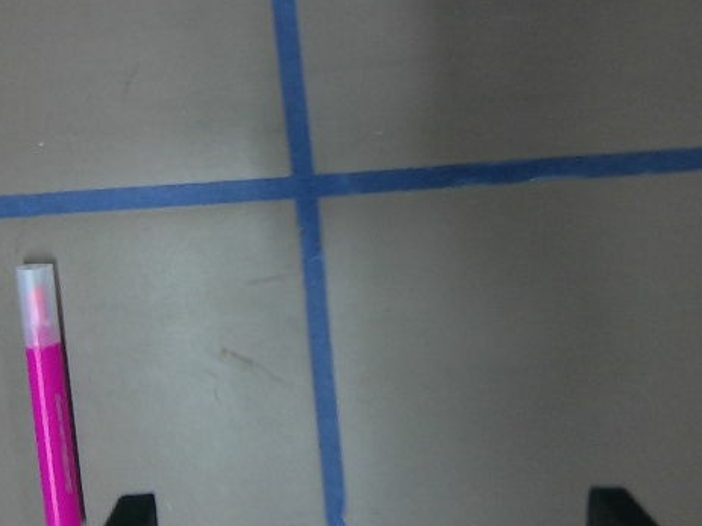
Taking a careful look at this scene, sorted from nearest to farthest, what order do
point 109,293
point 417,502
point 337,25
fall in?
1. point 337,25
2. point 109,293
3. point 417,502

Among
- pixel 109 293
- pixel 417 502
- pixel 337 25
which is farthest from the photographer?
pixel 417 502

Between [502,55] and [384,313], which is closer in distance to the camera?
[502,55]

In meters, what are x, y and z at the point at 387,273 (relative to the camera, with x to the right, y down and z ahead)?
(0.016, 0.005, 0.313)

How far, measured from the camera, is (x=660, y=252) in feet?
1.027

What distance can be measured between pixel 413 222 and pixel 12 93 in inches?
7.13

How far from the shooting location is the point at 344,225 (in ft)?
1.012

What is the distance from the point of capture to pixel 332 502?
335mm

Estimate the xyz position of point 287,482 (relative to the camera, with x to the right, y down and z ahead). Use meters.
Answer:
(-0.030, 0.104, 0.332)

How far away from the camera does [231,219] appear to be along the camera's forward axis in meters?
0.307

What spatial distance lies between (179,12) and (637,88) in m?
0.194

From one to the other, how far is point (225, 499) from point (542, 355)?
0.162 metres

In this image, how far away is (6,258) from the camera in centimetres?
30.8

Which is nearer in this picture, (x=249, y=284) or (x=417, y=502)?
(x=249, y=284)

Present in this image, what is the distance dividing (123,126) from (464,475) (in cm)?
22.1

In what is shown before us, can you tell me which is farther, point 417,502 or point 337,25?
point 417,502

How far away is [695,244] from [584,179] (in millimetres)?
57

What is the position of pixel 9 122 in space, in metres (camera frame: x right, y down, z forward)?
(-0.147, -0.061, 0.296)

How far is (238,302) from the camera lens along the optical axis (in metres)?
0.314

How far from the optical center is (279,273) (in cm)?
31.2

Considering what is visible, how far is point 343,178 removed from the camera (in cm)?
30.4

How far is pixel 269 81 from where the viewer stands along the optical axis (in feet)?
0.969

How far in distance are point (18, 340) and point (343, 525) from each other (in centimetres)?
17.5
